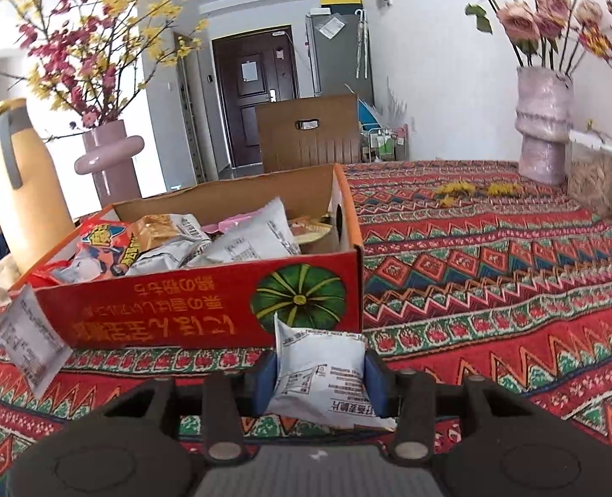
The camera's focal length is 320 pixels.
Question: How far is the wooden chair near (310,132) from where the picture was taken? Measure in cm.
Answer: 115.8

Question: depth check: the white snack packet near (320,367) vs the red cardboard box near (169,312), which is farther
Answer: red cardboard box

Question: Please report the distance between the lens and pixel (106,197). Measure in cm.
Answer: 51.2

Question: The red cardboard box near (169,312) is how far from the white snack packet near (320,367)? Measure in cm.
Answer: 12.0

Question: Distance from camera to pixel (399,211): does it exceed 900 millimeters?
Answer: No.

